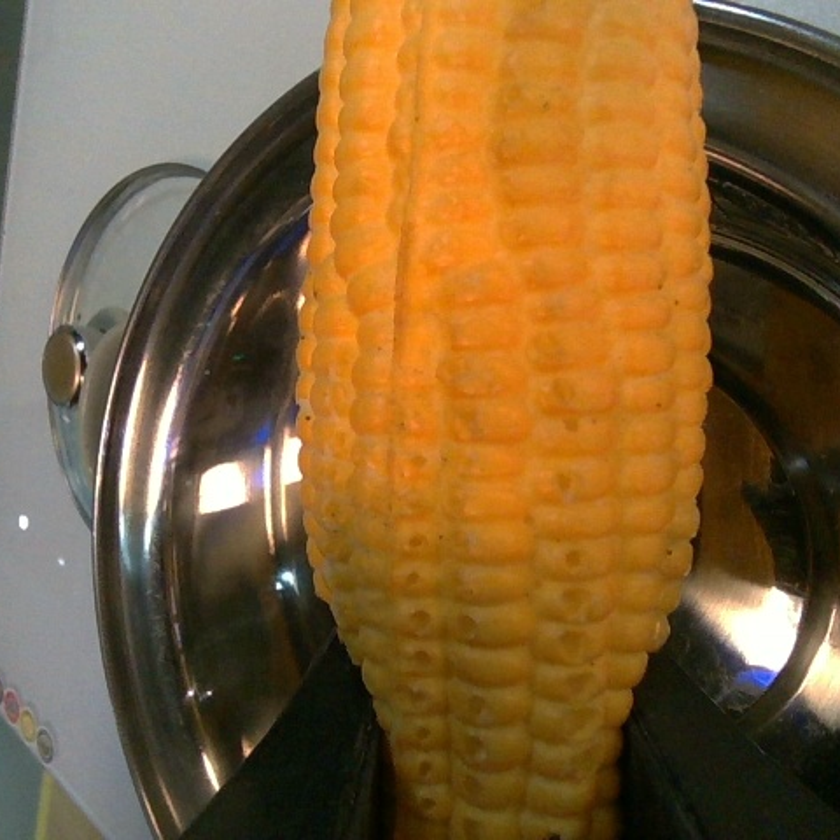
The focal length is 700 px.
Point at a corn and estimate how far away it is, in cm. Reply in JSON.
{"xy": [503, 350], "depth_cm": 6.3}
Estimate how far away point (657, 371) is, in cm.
6.6
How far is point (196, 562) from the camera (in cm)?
21.6
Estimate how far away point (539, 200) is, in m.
0.064
